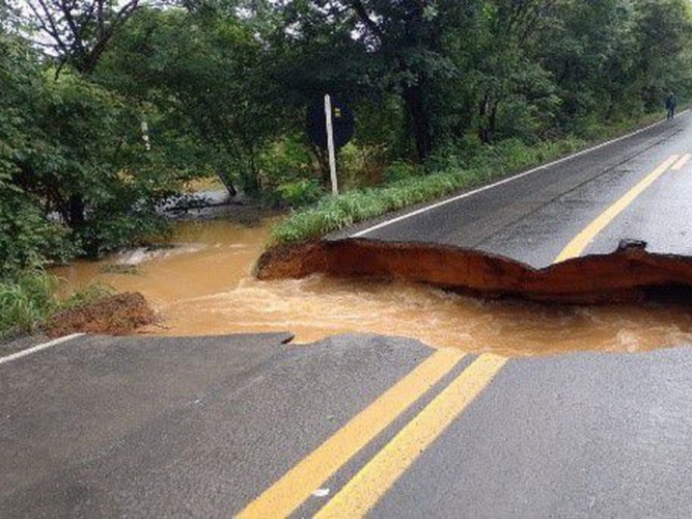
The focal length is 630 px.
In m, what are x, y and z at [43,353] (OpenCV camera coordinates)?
(-2.34, 0.72, 4.83)

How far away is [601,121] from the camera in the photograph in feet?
101

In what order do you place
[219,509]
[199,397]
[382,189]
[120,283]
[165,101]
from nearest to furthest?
[219,509], [199,397], [120,283], [382,189], [165,101]

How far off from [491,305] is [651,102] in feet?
137

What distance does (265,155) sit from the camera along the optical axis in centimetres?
1657

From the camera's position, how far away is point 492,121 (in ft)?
60.0

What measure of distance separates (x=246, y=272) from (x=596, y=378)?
6.05m

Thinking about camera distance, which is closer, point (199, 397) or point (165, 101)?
point (199, 397)

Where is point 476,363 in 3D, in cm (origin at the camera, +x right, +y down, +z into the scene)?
(82, 65, 391)

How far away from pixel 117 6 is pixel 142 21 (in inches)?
21.1

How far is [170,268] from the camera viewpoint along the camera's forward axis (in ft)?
32.8

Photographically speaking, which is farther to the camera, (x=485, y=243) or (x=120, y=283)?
(x=120, y=283)

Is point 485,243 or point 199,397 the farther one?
point 485,243

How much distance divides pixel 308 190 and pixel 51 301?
7964 mm

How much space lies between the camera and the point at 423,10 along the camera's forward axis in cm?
1293

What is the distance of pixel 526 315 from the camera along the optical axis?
614 centimetres

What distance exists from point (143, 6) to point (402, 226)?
7.64 m

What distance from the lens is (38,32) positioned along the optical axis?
454 inches

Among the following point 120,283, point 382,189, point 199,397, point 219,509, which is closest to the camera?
point 219,509

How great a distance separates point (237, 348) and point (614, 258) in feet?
12.4

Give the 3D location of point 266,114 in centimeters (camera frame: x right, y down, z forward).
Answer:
(-196, -356, 1539)

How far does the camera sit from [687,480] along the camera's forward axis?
2.62 m

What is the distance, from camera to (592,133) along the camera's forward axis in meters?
24.2
